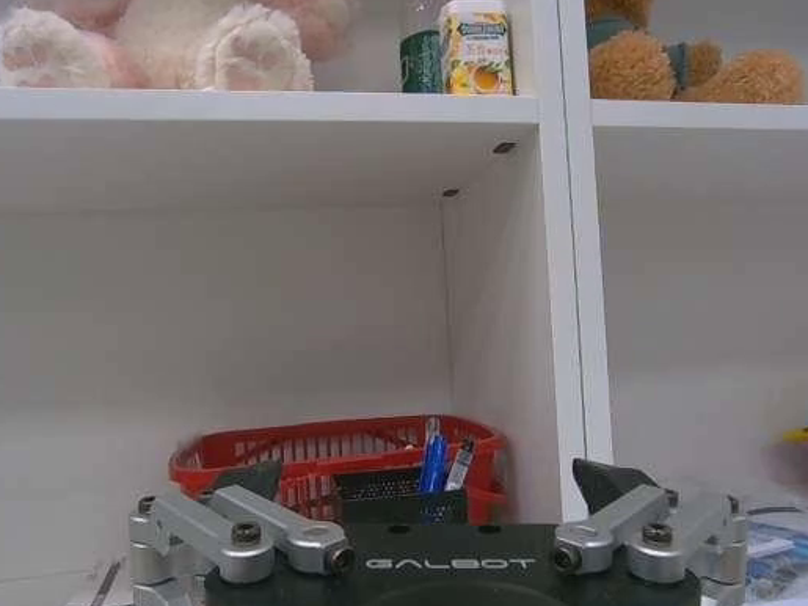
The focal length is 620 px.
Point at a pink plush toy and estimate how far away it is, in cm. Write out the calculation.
Position in the image: (198, 18)
Opposite edges: (5, 19), (350, 19)
Size in pixels = 350 - 5 = 345 px
True size ~ 23.8 cm
Distance from the camera = focal length * true size / size in pixels = 620 * 23.8 / 345 = 42.8 cm
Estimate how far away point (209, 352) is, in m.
0.576
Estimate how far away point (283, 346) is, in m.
0.590
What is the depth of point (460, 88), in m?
0.418
